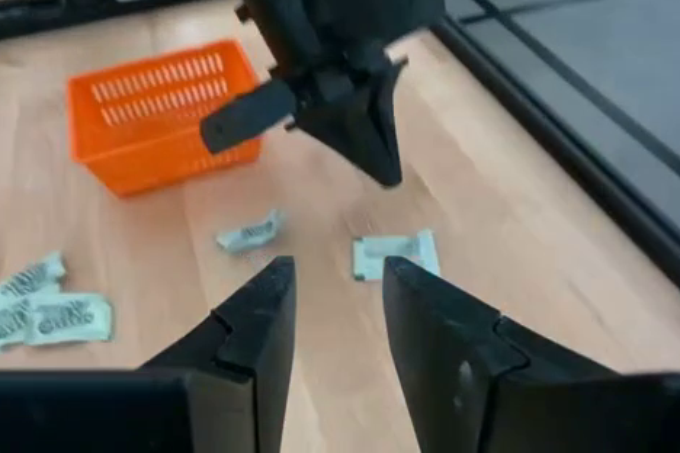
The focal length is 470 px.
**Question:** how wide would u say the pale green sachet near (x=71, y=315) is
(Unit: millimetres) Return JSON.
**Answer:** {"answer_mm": 31}

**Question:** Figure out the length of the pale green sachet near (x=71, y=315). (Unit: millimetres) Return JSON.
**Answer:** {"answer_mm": 52}

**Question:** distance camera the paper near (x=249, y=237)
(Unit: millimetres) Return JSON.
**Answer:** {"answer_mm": 345}

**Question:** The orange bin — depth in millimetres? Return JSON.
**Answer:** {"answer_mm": 430}

